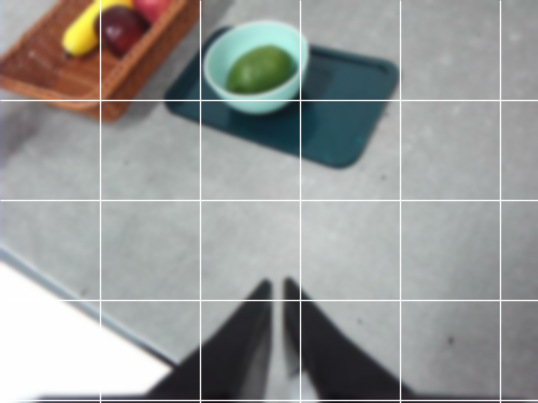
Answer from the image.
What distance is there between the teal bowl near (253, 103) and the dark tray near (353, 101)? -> 12.3 cm
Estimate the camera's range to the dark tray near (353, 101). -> 45.2 cm
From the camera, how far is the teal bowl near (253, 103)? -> 41.4 cm
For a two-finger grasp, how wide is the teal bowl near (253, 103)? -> 11.5 cm
